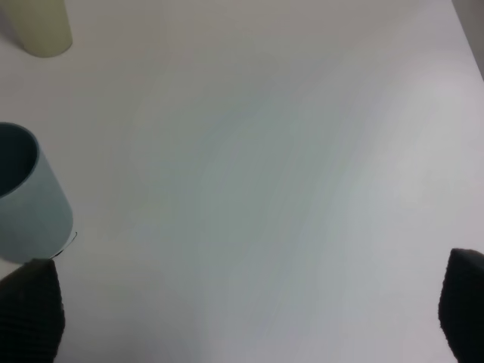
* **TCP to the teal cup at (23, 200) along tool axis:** 12.6 cm
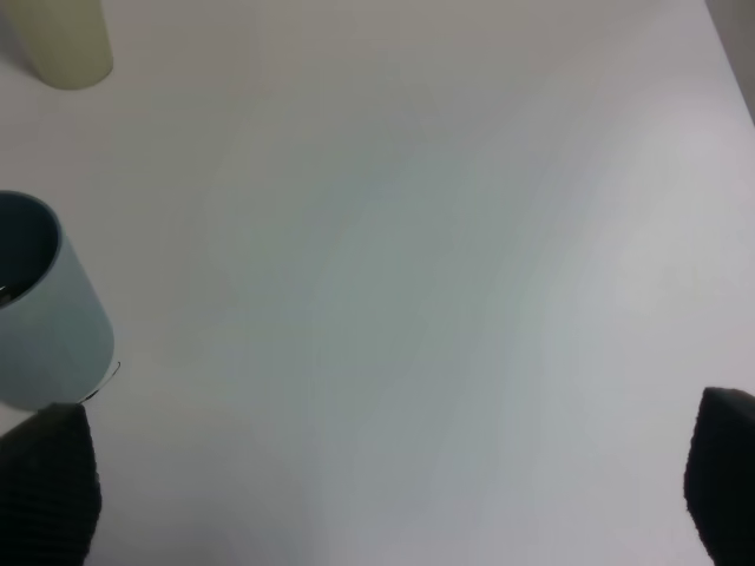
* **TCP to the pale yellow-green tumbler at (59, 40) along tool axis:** 33.2 cm
